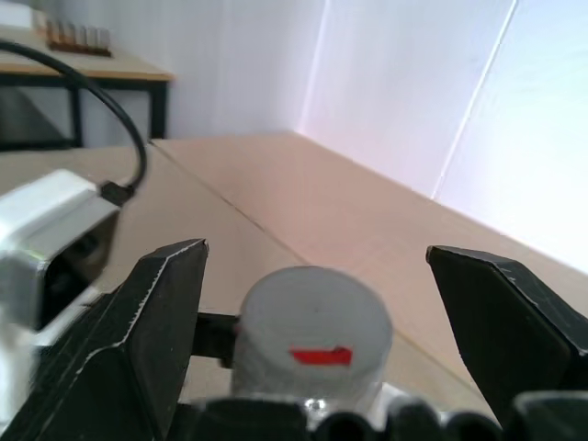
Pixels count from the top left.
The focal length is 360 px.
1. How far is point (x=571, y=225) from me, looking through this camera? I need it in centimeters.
Approx. 60.1 cm
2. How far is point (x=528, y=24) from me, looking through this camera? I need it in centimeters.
Approx. 58.6 cm
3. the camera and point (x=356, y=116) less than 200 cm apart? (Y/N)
Y
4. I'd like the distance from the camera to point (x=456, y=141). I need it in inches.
Approx. 27.5 in
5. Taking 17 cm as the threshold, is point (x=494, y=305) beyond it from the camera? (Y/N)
N
